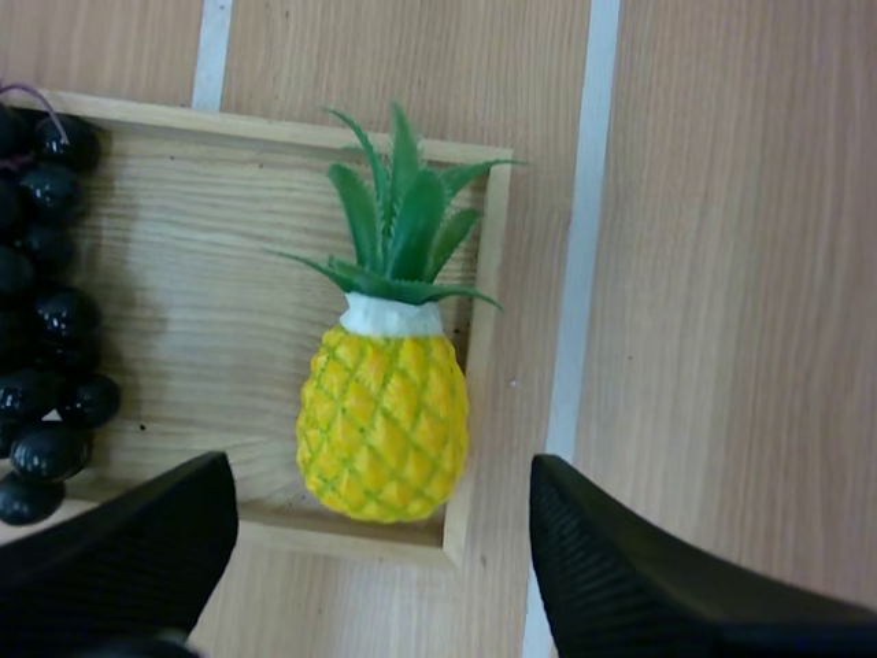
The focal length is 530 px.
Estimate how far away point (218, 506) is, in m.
0.109
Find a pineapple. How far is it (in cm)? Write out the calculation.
Pixel: (384, 417)
Edge pixels: (376, 521), (399, 106)
Size in pixels = sqrt((399 - 376)^2 + (521 - 106)^2) = 416 px
True size: about 12.4 cm
Distance = focal length * true size / size in pixels = 530 * 12.4 / 416 = 15.8 cm
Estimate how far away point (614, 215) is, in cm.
21.9
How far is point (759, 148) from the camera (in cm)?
21.8
